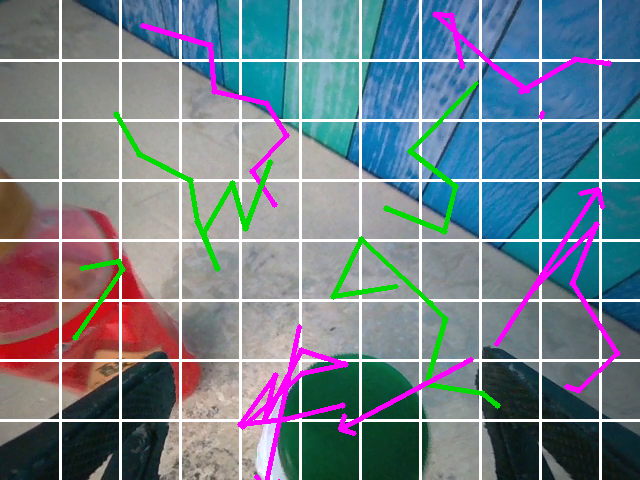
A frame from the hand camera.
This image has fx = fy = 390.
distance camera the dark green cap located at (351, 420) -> Around 10.0 centimetres
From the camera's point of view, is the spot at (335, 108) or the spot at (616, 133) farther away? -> The spot at (335, 108)
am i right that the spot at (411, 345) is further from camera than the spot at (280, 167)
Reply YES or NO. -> NO
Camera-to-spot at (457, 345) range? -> Around 32.4 centimetres
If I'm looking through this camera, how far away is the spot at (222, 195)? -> Around 38.5 centimetres
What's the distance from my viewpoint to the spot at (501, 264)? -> Around 36.9 centimetres
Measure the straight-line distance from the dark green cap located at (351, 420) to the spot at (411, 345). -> Around 23.5 centimetres
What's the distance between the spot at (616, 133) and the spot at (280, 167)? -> Around 28.4 centimetres
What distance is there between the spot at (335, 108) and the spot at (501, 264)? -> Around 22.7 centimetres
